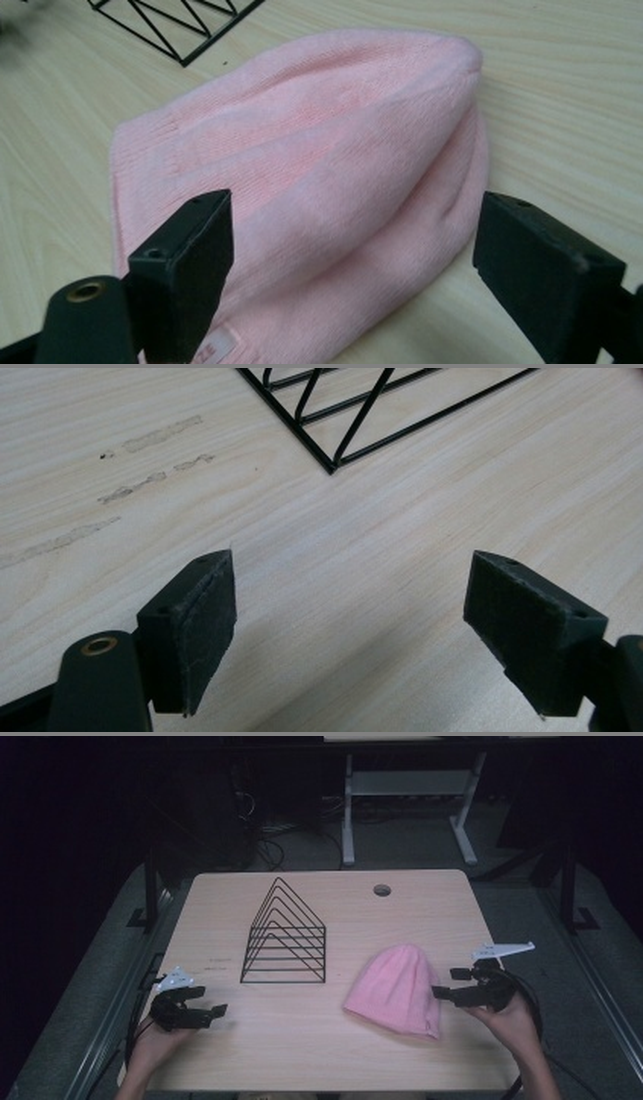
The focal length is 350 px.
In this picture, how far from the camera is the pink knit beanie at pixel [317, 167]?
Options: 208 mm | 147 mm | 104 mm
147 mm
Looking at this photo, what's the depth of the light wood bench at pixel [592, 95]?
Options: 716 mm | 187 mm | 366 mm
187 mm
What is the distance between the camera and the surface at [418, 149]?
Options: 78 mm | 147 mm
147 mm
What is the distance between the camera and the surface at [547, 262]?
Options: 71 mm | 34 mm
71 mm
